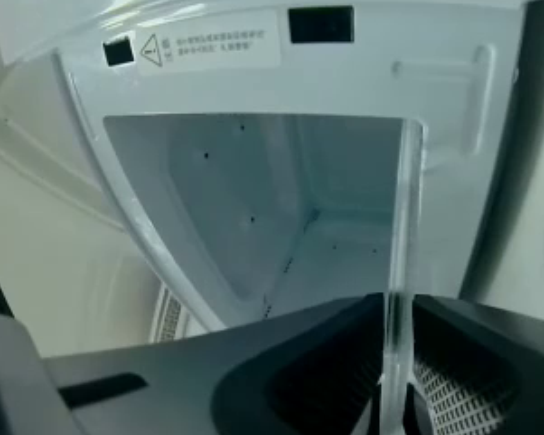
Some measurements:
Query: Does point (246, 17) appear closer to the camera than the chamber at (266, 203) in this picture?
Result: Yep
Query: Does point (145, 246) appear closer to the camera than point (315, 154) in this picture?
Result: Yep
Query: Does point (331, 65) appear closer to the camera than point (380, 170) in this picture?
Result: Yep
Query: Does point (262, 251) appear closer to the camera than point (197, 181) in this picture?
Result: Nope
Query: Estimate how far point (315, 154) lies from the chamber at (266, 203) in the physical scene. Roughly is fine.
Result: 108 millimeters
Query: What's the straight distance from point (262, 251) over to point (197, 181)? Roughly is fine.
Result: 146 millimeters
